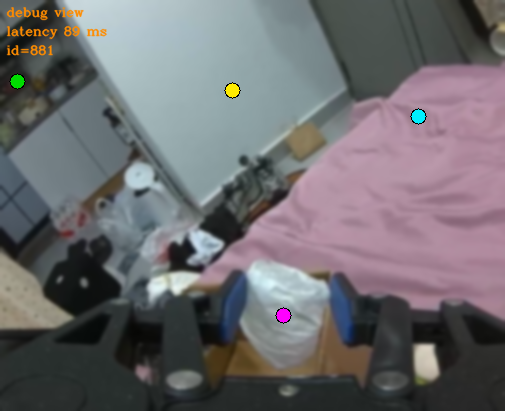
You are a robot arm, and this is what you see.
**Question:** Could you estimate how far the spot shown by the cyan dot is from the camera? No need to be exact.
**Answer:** 0.5 m, roughly.

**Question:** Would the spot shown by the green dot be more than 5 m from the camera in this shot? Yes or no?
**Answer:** no

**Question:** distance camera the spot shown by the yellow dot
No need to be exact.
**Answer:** About 1.4 m.

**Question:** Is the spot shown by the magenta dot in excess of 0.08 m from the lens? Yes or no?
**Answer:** yes

